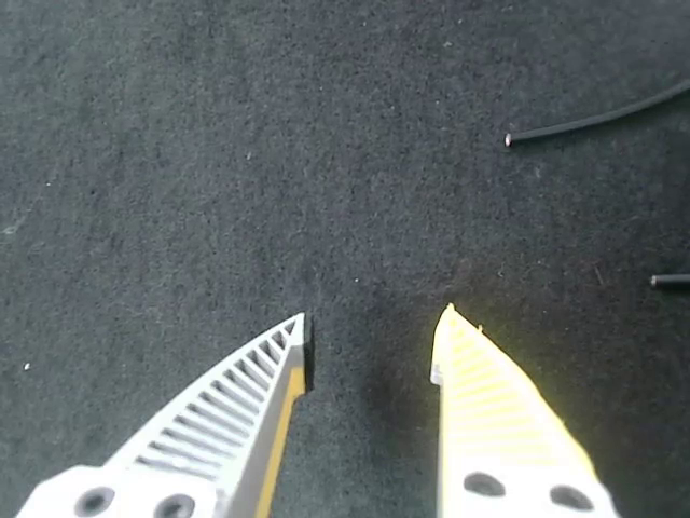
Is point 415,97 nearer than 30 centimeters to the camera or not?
Yes
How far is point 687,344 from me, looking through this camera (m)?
Around 0.126 meters
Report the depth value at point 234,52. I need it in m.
Around 0.174 meters
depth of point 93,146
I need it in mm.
Around 180 millimeters
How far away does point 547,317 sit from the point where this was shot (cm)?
Around 13.5 centimeters
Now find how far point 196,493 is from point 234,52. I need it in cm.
Around 14.9 centimeters
